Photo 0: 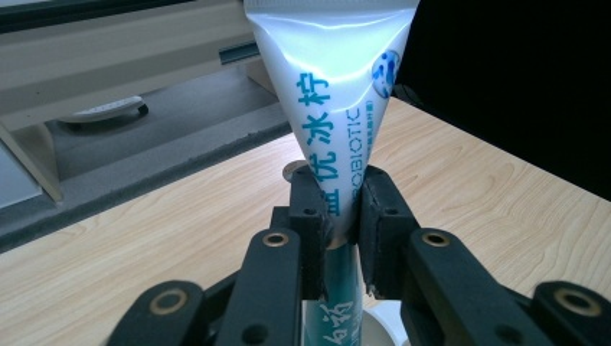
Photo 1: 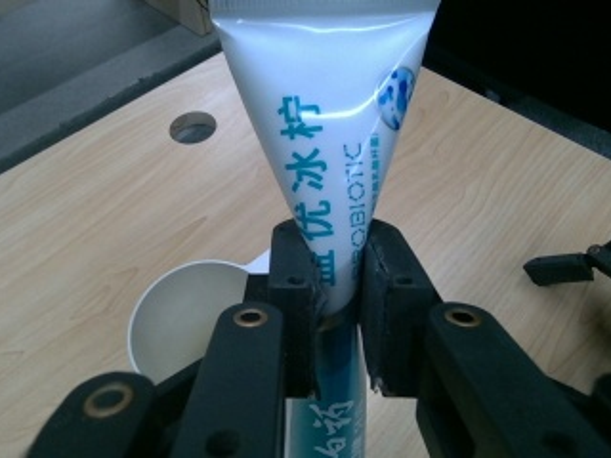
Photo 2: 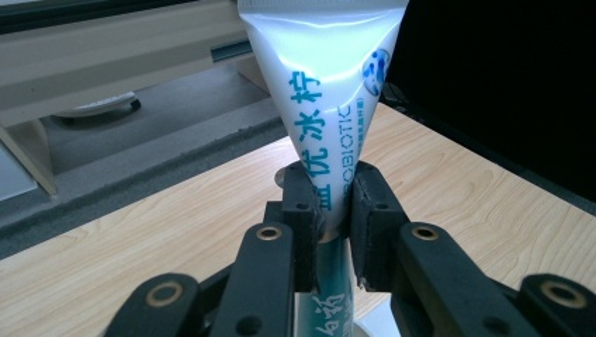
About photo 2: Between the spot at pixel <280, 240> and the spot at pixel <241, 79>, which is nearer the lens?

the spot at pixel <280, 240>

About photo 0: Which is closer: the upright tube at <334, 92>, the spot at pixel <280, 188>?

the upright tube at <334, 92>

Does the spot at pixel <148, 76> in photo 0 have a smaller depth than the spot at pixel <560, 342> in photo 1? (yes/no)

no

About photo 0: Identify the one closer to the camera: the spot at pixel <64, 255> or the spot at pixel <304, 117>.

the spot at pixel <304, 117>

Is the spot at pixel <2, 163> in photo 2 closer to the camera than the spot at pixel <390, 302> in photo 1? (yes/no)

no

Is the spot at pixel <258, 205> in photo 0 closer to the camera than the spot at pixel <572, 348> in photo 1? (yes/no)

no

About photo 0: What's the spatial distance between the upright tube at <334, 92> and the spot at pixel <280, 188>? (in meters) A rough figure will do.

0.32 m

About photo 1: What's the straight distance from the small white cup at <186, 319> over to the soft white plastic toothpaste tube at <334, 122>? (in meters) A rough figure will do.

0.21 m

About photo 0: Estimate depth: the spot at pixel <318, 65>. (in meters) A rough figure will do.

0.08 m

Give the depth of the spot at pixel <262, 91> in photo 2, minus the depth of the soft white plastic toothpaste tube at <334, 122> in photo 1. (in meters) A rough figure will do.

1.81 m

